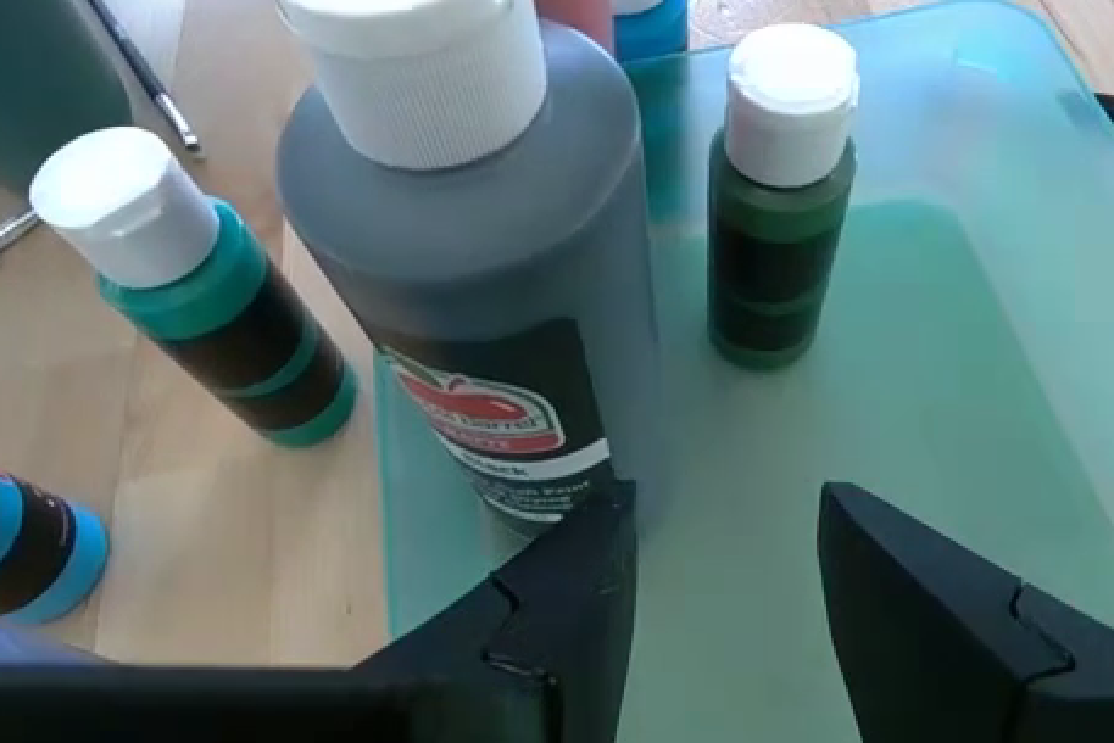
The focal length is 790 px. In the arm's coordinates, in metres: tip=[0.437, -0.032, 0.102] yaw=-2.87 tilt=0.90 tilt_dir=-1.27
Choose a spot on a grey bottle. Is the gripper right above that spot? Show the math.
Grey bottle: pixel (476, 249)
Going straight down, the gripper lands at: (714, 672)
Offset right in the picture ≈ -0.031 m
Offset up in the picture ≈ 0.024 m
Picture right, in the arm's axes = (cos(yaw), sin(yaw)) = (cos(-2.87), sin(-2.87)) = (-0.963, -0.268)
Picture up, in the arm's axes = (-sin(yaw), cos(yaw)) = (0.268, -0.963)
Move = offset right · picture right + offset up · picture up = -0.031 · (-0.963, -0.268) + 0.024 · (0.268, -0.963) = (0.036, -0.015) m
New position = tip + move = (0.437, -0.032) + (0.036, -0.015) = (0.473, -0.047) m
Length of the move = √(0.036² + (-0.015)²) = 0.039 m
Lined up (within 0.02 m)? 0.039 ≥ 0.02, so no
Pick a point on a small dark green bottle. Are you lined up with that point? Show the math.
Small dark green bottle: pixel (781, 200)
Going straight down, the gripper lands at: (714, 672)
Offset right in the picture ≈ 0.018 m
Offset up in the picture ≈ 0.085 m
Picture right, in the arm's axes = (cos(yaw), sin(yaw)) = (cos(-2.87), sin(-2.87)) = (-0.963, -0.268)
Picture up, in the arm's axes = (-sin(yaw), cos(yaw)) = (0.268, -0.963)
Move = offset right · picture right + offset up · picture up = 0.018 · (-0.963, -0.268) + 0.085 · (0.268, -0.963) = (0.005, -0.087) m
New position = tip + move = (0.437, -0.032) + (0.005, -0.087) = (0.442, -0.119) m
Length of the move = √(0.005² + (-0.087)²) = 0.087 m
Lined up (within 0.02 m)? 0.087 ≥ 0.02, so no
